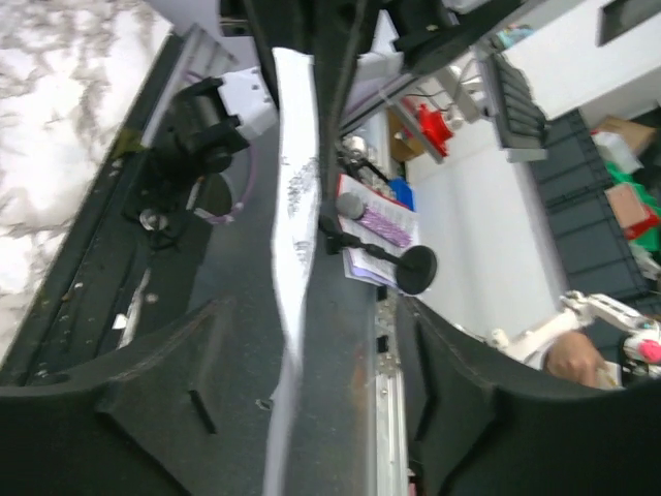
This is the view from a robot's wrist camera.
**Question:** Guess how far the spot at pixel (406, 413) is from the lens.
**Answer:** 0.740 meters

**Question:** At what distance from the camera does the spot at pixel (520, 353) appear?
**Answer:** 0.850 meters

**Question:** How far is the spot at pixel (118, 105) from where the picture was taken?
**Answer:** 0.515 meters

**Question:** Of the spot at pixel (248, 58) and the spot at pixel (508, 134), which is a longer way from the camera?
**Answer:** The spot at pixel (248, 58)

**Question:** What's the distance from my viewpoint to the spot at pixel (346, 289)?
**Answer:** 0.753 meters

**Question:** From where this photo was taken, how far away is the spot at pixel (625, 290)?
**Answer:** 1.834 meters

